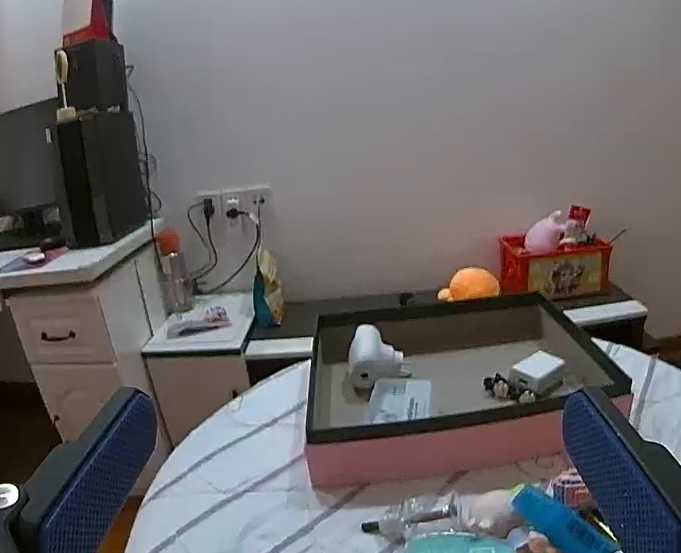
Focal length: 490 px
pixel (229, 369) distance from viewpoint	1288 millimeters.
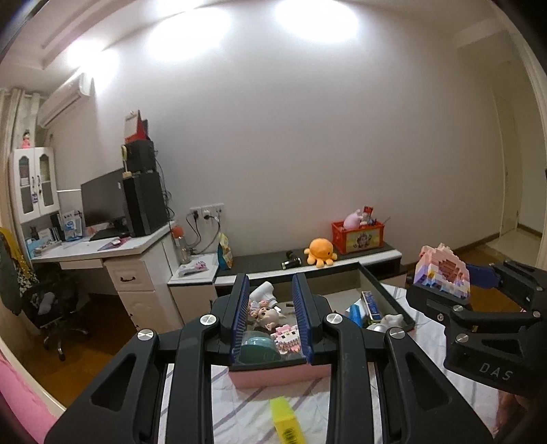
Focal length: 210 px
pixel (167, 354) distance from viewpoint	64 millimeters.
